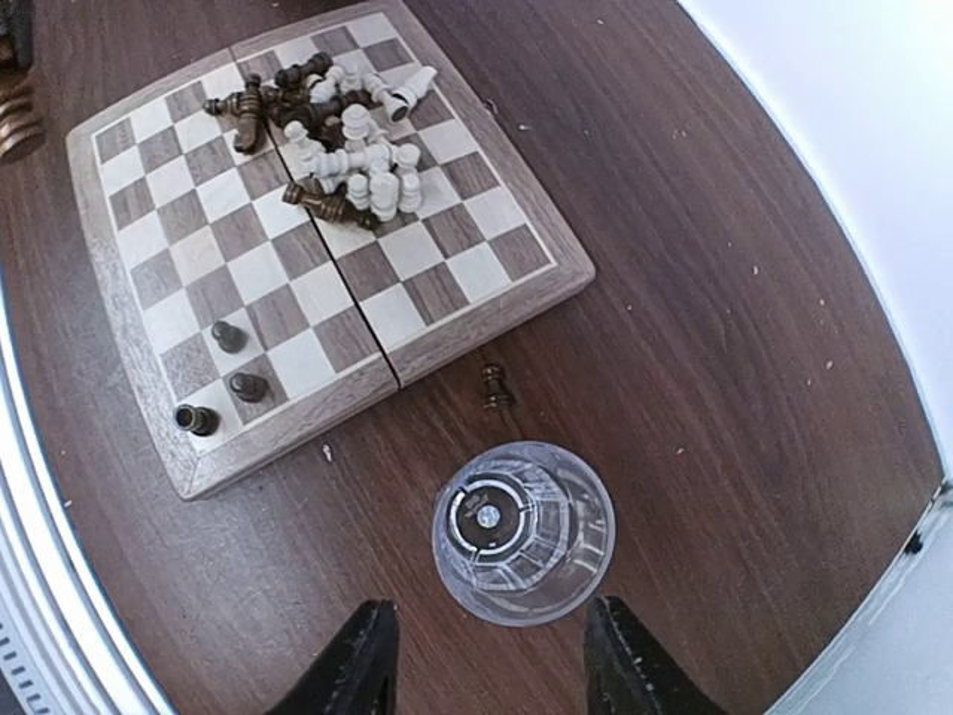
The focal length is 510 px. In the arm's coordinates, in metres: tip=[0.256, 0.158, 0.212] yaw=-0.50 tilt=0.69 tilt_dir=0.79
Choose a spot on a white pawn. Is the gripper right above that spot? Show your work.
White pawn: at (359, 186)
Spot straight below the gripper: (431, 551)
Gap right in the picture ≈ -0.039 m
Gap up in the picture ≈ 0.190 m
Picture right, in the arm's axes = (cos(yaw), sin(yaw)) = (cos(-0.50), sin(-0.50)) = (0.878, -0.479)
Picture up, in the arm's axes = (-sin(yaw), cos(yaw)) = (0.479, 0.878)
Move = gap right · picture right + gap up · picture up = -0.039 · (0.878, -0.479) + 0.190 · (0.479, 0.878) = (0.057, 0.186) m
Target = tip + move = (0.256, 0.158) + (0.057, 0.186) = (0.313, 0.344) m
Length of the move = √(0.057² + 0.186²) = 0.195 m
Lined up (within 0.02 m)? 0.195 ≥ 0.02, so no
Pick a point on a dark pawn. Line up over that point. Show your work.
Dark pawn: at (249, 388)
Spot straight below the gripper: (431, 551)
Gap right in the picture ≈ -0.090 m
Gap up in the picture ≈ 0.074 m
Picture right, in the arm's axes = (cos(yaw), sin(yaw)) = (cos(-0.50), sin(-0.50)) = (0.878, -0.479)
Picture up, in the arm's axes = (-sin(yaw), cos(yaw)) = (0.479, 0.878)
Move = gap right · picture right + gap up · picture up = -0.090 · (0.878, -0.479) + 0.074 · (0.479, 0.878) = (-0.044, 0.108) m
Target = tip + move = (0.256, 0.158) + (-0.044, 0.108) = (0.212, 0.266) m
Length of the move = √((-0.044)² + 0.108²) = 0.117 m
Lined up before moving (within 0.02 m)? 0.117 ≥ 0.02, so no
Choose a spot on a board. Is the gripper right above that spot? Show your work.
Board: at (349, 312)
Spot straight below the gripper: (431, 551)
Gap right in the picture ≈ -0.040 m
Gap up in the picture ≈ 0.123 m
Picture right, in the arm's axes = (cos(yaw), sin(yaw)) = (cos(-0.50), sin(-0.50)) = (0.878, -0.479)
Picture up, in the arm's axes = (-sin(yaw), cos(yaw)) = (0.479, 0.878)
Move = gap right · picture right + gap up · picture up = -0.040 · (0.878, -0.479) + 0.123 · (0.479, 0.878) = (0.024, 0.127) m
Target = tip + move = (0.256, 0.158) + (0.024, 0.127) = (0.280, 0.285) m
Length of the move = √(0.024² + 0.127²) = 0.129 m
Lined up (within 0.02 m)? 0.129 ≥ 0.02, so no
